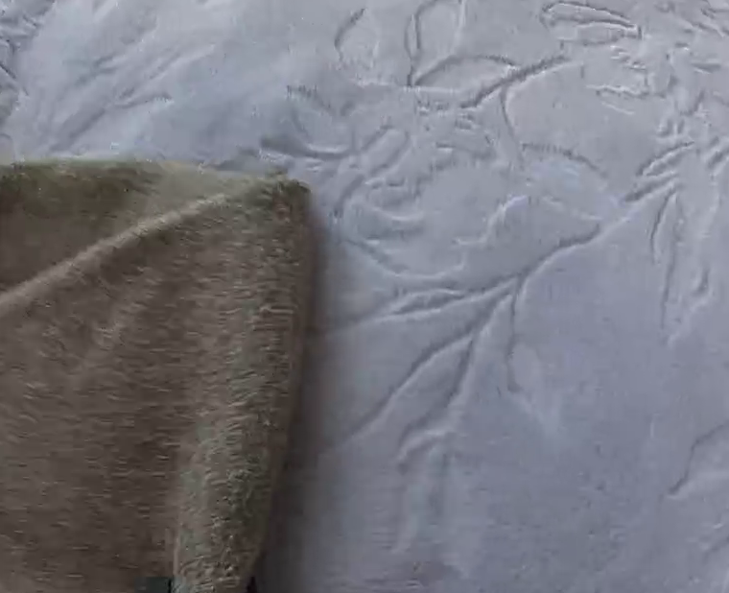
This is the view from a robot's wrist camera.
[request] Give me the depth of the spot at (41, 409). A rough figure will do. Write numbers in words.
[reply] eleven centimetres
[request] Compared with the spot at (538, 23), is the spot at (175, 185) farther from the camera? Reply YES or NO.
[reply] NO
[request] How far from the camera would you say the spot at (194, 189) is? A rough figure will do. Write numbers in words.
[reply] thirteen centimetres
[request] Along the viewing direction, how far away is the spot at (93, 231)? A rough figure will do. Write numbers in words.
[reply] thirteen centimetres
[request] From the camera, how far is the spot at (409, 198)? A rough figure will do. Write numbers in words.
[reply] thirteen centimetres
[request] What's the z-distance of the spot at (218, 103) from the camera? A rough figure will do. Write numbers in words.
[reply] fifteen centimetres
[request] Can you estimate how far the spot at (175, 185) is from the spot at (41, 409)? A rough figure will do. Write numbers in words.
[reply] six centimetres
